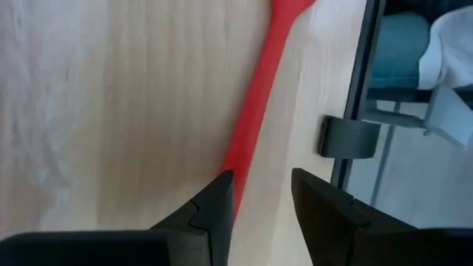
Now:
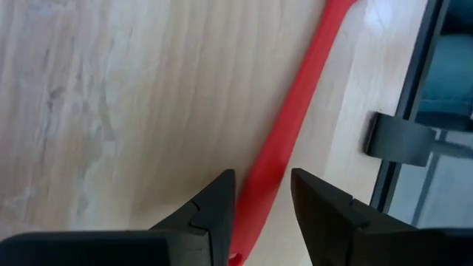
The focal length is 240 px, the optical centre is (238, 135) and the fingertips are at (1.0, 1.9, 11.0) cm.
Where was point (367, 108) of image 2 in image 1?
[318, 111]
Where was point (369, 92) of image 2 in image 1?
[319, 96]
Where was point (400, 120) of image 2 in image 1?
[348, 121]
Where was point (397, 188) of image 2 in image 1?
[350, 183]
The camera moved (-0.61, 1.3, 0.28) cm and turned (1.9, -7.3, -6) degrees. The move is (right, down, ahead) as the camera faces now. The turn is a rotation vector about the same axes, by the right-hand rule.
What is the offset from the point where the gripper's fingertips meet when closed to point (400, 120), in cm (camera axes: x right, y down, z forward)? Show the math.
Same point in image 1: (348, 121)
Lens distortion: small
With the camera's turn undone = (348, 121) rotated by (-1.9, 7.3, 6) degrees = (388, 142)
Parallax in y = 142 - 120 = 22 px
Pixels from centre = 142 - 135 = 7 px
Depth = (focal length · move down - pixels from centre · move ahead) / parallax = (240 · 1.3 - 7 · 0.28) / 22 = (312 - 1.96) / 22 = 310.04 / 22 = 14.1 cm
Right of the camera = (x - centre x) · depth / focal length = (400 - 238) · 14.1 / 240 = 9.5 cm
Down from the camera = (y - centre y) · depth / focal length = (120 - 135) · 14.1 / 240 = -0.9 cm
From the fingertips = (right, down, depth) - fingertips = (9.5, -0.9, 14.1) - (1.0, 1.9, 11.0) = (8.5, -2.8, 3.1) cm
Would the fingertips close on that exact spot? no
